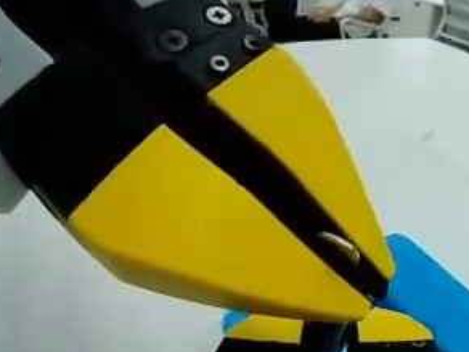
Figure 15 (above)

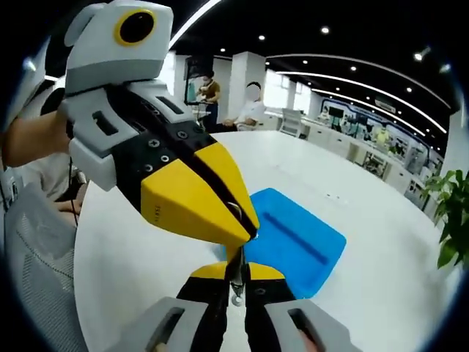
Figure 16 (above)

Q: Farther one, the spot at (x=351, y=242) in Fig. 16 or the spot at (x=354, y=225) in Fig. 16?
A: spot at (x=354, y=225) in Fig. 16
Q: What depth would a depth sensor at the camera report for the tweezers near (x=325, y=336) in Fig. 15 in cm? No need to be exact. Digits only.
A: 9
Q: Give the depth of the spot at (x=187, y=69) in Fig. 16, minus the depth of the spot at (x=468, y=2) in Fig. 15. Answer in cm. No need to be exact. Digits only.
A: -33
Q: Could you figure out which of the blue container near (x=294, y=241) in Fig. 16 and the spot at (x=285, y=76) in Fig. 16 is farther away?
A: spot at (x=285, y=76) in Fig. 16
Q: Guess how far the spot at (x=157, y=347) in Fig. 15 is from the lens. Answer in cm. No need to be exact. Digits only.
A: 20
